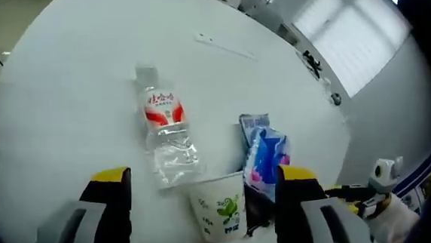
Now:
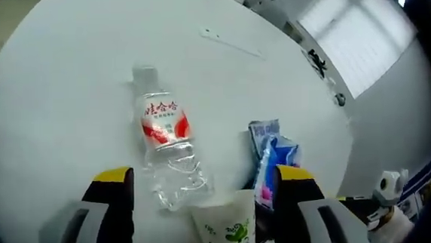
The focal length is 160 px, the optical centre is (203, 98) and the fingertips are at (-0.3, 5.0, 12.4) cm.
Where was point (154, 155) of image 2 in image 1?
[155, 137]
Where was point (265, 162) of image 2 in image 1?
[255, 151]
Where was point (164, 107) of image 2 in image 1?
[163, 98]
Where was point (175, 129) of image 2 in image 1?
[172, 114]
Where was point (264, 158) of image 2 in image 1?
[254, 147]
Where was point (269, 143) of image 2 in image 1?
[258, 134]
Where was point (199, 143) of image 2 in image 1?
[192, 128]
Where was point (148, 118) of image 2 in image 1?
[150, 106]
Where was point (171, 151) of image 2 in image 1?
[169, 134]
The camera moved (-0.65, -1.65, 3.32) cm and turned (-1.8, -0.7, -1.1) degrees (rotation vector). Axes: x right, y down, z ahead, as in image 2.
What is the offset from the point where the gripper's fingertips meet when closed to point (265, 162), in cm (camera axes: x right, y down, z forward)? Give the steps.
Match in image 1: (255, 151)
Lens distortion: too large to triangulate
Depth by eye ≈ 21.1 cm
Right of the camera ≈ 9.3 cm
Down from the camera ≈ 9.5 cm
From the fingertips = (right, down, depth) − fingertips = (9.3, 9.5, 21.1) − (-0.3, 5.0, 12.4) = (9.6, 4.5, 8.7) cm
Would the fingertips close on that exact spot? no
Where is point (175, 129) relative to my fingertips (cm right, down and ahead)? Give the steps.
Match in image 1: (172, 114)
Lens distortion: small
Corrected for the turn = (172, 114) rotated by (1.8, 0.7, 1.1) degrees = (174, 108)
Parallax in y = 108 − 129 = -21 px
Pixels from centre = 108 − 98 = 10 px
Depth = (focal length × move down − pixels from centre × move ahead) ÷ parallax = (160 × (-1.65) − 10 × 3.32) ÷ (-21) = (-264 − 33.2) ÷ (-21) = -297.2 ÷ (-21) = 14.2 cm
Right of the camera = (x − centre x) × depth ÷ focal length = (175 − 203) × 14.2 ÷ 160 = -2.5 cm
Down from the camera = (y − centre y) × depth ÷ focal length = (129 − 98) × 14.2 ÷ 160 = 2.8 cm
From the fingertips = (right, down, depth) − fingertips = (-2.5, 2.8, 14.2) − (-0.3, 5.0, 12.4) = (-2.2, -2.2, 1.8) cm
Would the fingertips close on that exact spot? no
